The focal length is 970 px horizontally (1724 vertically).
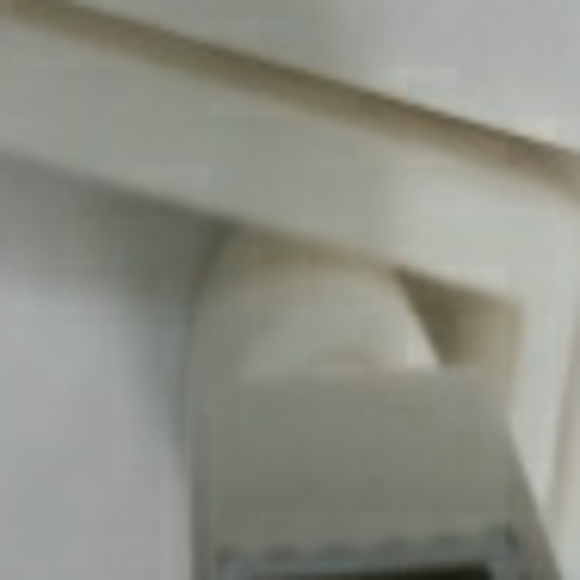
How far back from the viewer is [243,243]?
125mm

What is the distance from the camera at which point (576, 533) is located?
0.12 m

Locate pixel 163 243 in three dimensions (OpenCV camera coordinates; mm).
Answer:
(-17, -3, 131)

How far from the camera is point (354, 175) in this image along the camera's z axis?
0.350ft

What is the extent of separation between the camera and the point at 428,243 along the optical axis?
10.9cm

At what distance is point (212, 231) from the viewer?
0.13 meters

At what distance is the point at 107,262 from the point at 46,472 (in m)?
0.02

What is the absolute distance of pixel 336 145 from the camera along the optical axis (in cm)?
10.6

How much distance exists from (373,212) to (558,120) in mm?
22

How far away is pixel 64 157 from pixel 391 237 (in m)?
0.04

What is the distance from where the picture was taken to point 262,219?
0.11 metres

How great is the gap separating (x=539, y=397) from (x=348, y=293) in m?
0.02

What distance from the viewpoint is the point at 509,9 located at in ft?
0.35

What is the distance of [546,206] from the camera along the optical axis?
4.32 inches

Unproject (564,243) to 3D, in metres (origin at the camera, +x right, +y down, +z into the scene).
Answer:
(0.031, -0.003, 0.110)

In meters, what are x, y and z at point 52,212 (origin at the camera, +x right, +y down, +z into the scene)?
(-0.031, -0.006, 0.128)
